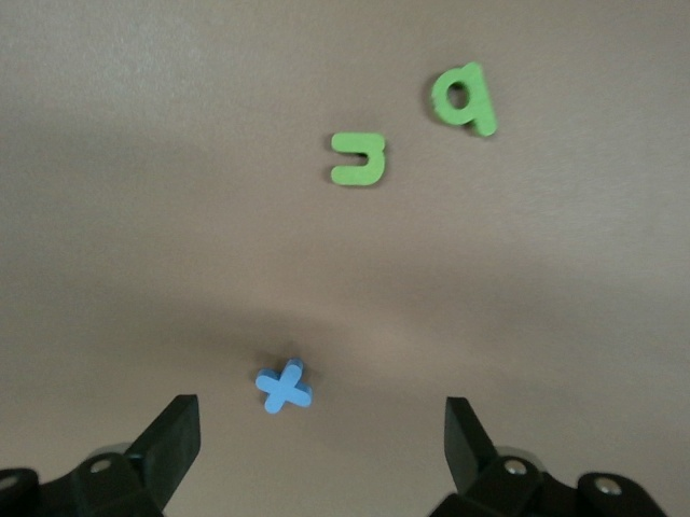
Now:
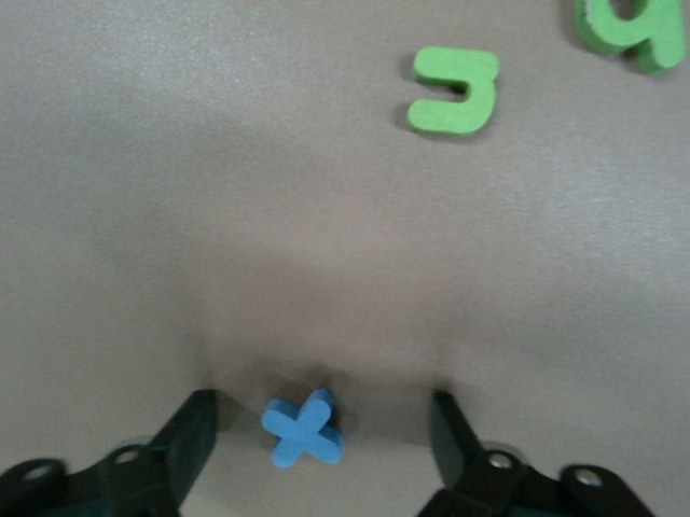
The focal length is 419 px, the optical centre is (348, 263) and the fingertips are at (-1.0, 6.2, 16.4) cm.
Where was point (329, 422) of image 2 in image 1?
[301, 380]
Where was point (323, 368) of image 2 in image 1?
[294, 344]
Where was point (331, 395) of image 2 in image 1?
[301, 362]
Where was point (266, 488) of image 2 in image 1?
[263, 429]
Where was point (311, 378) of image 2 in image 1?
[286, 351]
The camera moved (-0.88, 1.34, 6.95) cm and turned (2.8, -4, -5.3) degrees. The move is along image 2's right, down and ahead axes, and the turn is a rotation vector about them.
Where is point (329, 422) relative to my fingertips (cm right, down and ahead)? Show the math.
Same point in image 1: (301, 380)
Lens distortion: small
Corrected for the turn = (301, 380) rotated by (-2.8, 4, 5.3) degrees = (318, 398)
Shift in y = 398 − 422 = -24 px
Pixels from centre = 398 − 263 = 135 px
Depth = (focal length × move down − pixels from centre × move ahead) ÷ shift = (419 × 1.34 − 135 × 6.95) ÷ (-24) = (561.46 − 938.25) ÷ (-24) = -376.79 ÷ (-24) = 15.7 cm
Right of the camera = (x − centre x) × depth ÷ focal length = (329 − 348) × 15.7 ÷ 419 = -0.7 cm
Down from the camera = (y − centre y) × depth ÷ focal length = (422 − 263) × 15.7 ÷ 419 = 6.0 cm
From the fingertips = (right, down, depth) − fingertips = (-0.7, 6.0, 15.7) − (-1.0, 6.2, 16.4) = (0.3, -0.2, -0.7) cm
Would closing now pinch that exact spot? yes
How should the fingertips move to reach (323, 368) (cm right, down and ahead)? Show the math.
Same point in image 1: (294, 344)
Lens distortion: small
Corrected for the turn = (294, 344) rotated by (-2.8, 4, 5.3) degrees = (315, 361)
Shift in x = 315 − 323 = -8 px, too small to triangulate
Estimated depth ≈ 14.4 cm
Right of the camera = (x − centre x) × depth ÷ focal length = (323 − 348) × 14.4 ÷ 419 = -0.9 cm
Down from the camera = (y − centre y) × depth ÷ focal length = (368 − 263) × 14.4 ÷ 419 = 3.6 cm
From the fingertips = (right, down, depth) − fingertips = (-0.9, 3.6, 14.4) − (-1.0, 6.2, 16.4) = (0.1, -2.6, -2.0) cm
Would closing now pinch that exact spot? no
